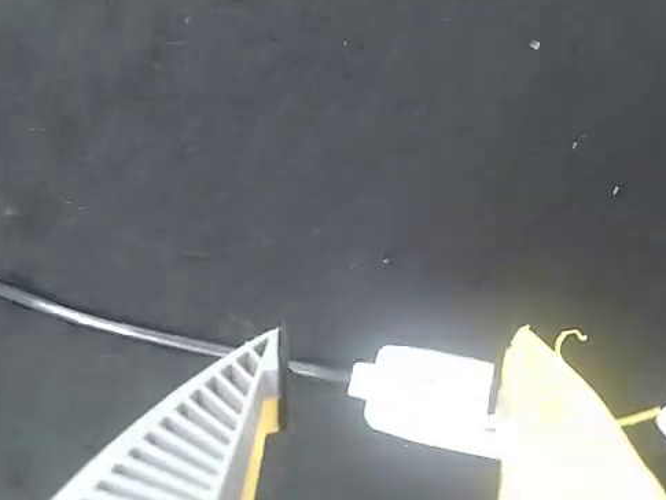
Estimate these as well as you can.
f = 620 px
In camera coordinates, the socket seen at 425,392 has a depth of 199 mm.
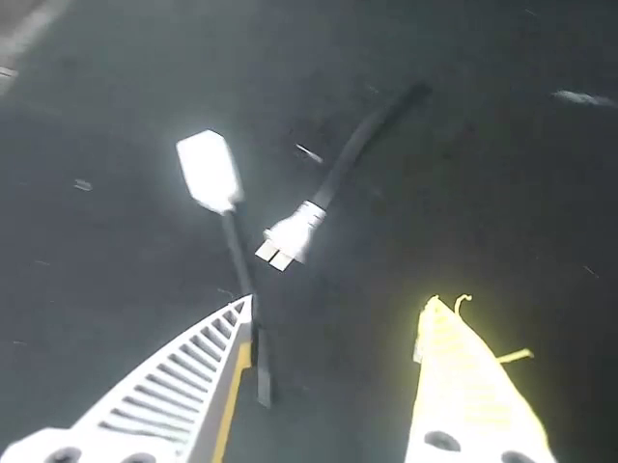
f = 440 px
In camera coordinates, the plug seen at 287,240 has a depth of 298 mm.
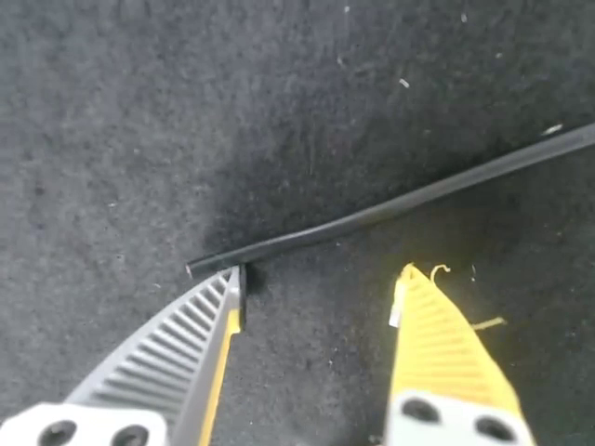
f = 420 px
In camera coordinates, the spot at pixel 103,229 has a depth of 138 mm.
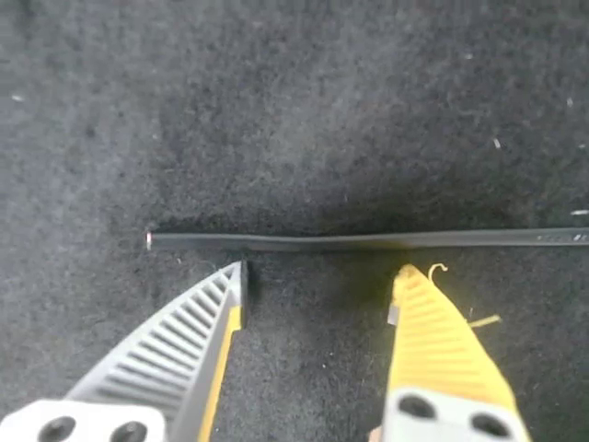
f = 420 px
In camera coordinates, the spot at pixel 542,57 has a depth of 119 mm.
